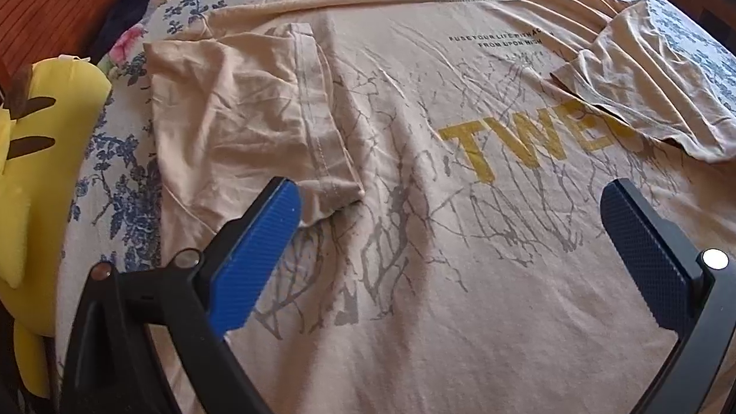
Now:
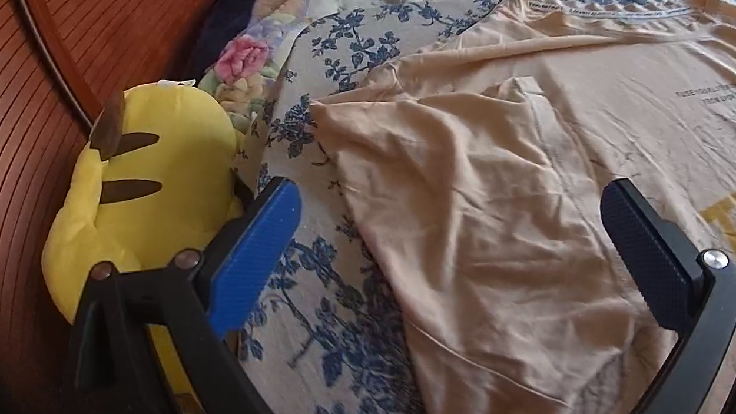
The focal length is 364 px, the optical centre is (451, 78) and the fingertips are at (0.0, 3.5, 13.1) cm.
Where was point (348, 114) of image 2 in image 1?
[165, 49]
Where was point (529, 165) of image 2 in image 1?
[274, 79]
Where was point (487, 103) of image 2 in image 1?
[261, 39]
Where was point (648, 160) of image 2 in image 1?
[391, 84]
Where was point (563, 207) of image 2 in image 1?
[288, 107]
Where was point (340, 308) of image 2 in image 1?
[130, 181]
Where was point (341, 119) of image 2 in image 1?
[159, 52]
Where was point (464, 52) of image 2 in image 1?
[259, 6]
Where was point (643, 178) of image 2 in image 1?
[380, 97]
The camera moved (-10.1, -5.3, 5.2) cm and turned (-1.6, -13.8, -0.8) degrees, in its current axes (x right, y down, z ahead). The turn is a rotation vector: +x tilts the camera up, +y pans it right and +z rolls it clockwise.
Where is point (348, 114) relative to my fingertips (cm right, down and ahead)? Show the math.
In image 1: (165, 49)
Lens distortion: too large to triangulate
Estimated depth: about 20.7 cm
Right of the camera: about -6.0 cm
Down from the camera: about 2.1 cm
Offset = (right, down, depth) - fingertips = (-6.0, 2.1, 20.7) - (0.0, 3.5, 13.1) = (-6.0, -1.4, 7.6) cm
Between the fingers? no
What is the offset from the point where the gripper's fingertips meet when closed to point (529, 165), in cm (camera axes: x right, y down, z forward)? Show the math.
In image 1: (274, 79)
Lens distortion: too large to triangulate
Estimated depth: about 18.9 cm
Right of the camera: about 4.2 cm
Down from the camera: about 4.7 cm
Offset = (right, down, depth) - fingertips = (4.2, 4.7, 18.9) - (0.0, 3.5, 13.1) = (4.2, 1.2, 5.8) cm
Between the fingers? no
